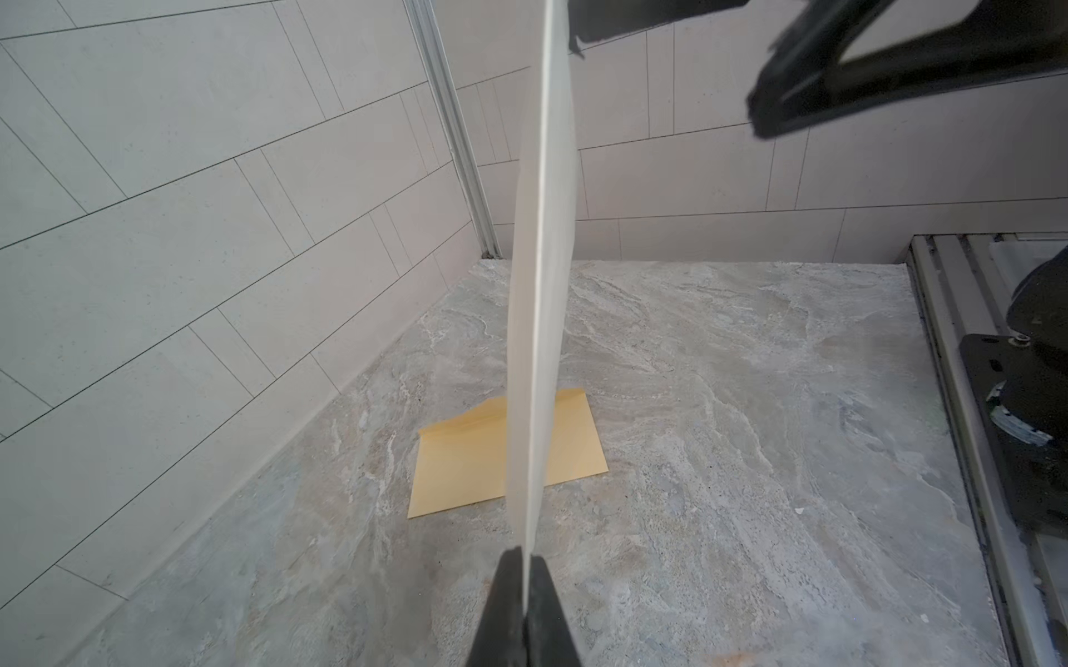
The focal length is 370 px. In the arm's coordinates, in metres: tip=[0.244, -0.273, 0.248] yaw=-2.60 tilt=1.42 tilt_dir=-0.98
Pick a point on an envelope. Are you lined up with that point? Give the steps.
Envelope: pixel (462, 462)
Where the gripper would land if lowered straight down: below the picture
Error right in the picture: about -0.128 m
Error up in the picture: about 0.241 m
Picture right, in the arm's axes = (cos(yaw), sin(yaw)) = (cos(-2.60), sin(-2.60)) = (-0.857, -0.516)
Picture up, in the arm's axes = (-sin(yaw), cos(yaw)) = (0.516, -0.857)
Move = error right * picture right + error up * picture up = -0.128 * (-0.857, -0.516) + 0.241 * (0.516, -0.857) = (0.234, -0.140) m
Goal = tip + move = (0.244, -0.273) + (0.234, -0.140) = (0.478, -0.413) m
Distance to move = sqrt(0.234^2 + (-0.140)^2) = 0.273 m
Lined up (within 0.02 m)? 0.273 >= 0.02, so no
